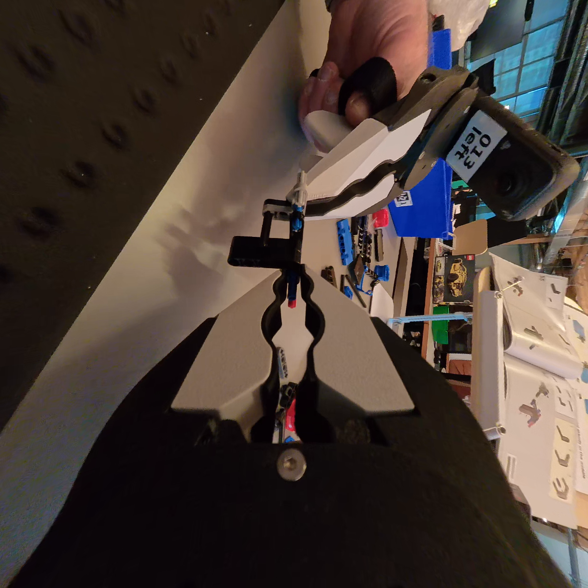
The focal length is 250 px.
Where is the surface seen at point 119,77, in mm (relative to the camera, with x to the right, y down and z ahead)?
(-66, -82, 94)

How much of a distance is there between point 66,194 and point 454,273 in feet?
7.327

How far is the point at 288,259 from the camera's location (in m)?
0.131

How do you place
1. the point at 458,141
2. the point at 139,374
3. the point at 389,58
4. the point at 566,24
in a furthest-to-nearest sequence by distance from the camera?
the point at 566,24
the point at 458,141
the point at 389,58
the point at 139,374

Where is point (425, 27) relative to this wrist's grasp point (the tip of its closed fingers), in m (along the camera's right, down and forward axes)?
(0.088, -0.164, 0.013)

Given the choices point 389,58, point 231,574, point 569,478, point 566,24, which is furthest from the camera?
point 566,24

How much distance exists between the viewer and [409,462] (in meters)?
0.050

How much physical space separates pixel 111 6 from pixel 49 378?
0.459 ft

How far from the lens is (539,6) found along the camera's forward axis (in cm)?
443.7

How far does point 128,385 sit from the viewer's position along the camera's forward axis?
11.7 centimetres

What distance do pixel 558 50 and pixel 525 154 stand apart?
26.454 feet

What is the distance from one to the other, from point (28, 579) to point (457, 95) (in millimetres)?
250

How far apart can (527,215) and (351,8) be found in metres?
0.195

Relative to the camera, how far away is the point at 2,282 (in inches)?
2.80

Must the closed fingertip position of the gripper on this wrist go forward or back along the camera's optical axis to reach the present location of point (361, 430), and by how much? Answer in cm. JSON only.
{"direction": "back", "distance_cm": 9.4}

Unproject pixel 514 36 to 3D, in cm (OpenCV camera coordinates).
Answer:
(381.9, -445.6, 427.6)

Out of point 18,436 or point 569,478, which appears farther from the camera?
point 569,478

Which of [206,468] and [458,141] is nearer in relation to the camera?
[206,468]

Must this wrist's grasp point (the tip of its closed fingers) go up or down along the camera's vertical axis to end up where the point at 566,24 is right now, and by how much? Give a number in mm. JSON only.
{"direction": "up", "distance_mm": 4821}

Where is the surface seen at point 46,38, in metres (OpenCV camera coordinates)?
(-0.077, -0.079, 0.076)

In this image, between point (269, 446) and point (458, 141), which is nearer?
point (269, 446)

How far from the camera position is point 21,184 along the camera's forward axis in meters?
0.074

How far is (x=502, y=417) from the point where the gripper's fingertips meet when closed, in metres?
0.350

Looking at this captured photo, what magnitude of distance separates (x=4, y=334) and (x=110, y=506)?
6.5 cm

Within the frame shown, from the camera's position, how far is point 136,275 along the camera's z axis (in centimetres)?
11.8

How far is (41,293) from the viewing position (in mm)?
79

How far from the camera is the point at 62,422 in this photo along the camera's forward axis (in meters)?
0.097
